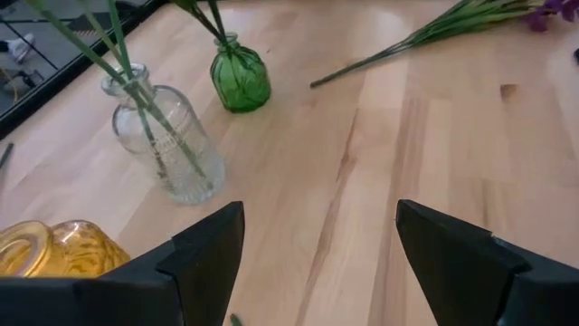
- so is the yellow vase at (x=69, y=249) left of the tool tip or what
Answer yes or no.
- yes
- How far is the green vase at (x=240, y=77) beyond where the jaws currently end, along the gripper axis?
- The green vase at (x=240, y=77) is 246 mm ahead.
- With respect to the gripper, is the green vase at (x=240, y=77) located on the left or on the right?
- It's left for the green vase at (x=240, y=77).
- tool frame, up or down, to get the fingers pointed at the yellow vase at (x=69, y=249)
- Move the gripper down.
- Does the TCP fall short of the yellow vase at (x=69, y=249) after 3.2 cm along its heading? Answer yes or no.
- yes
